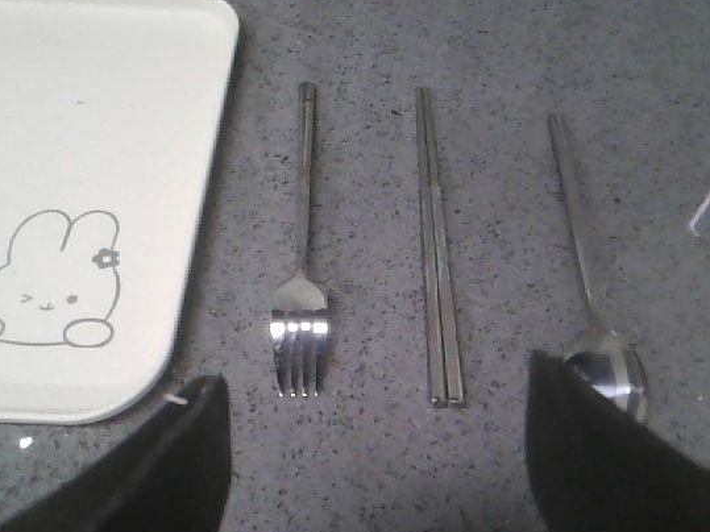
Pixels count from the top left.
closer to camera (the point at (415, 483) vs the point at (543, 150)) = The point at (415, 483).
camera-to-point at (200, 443) distance = 10.0 cm.
extra camera distance the point at (55, 108) compared to the point at (158, 425) = 25.5 cm.
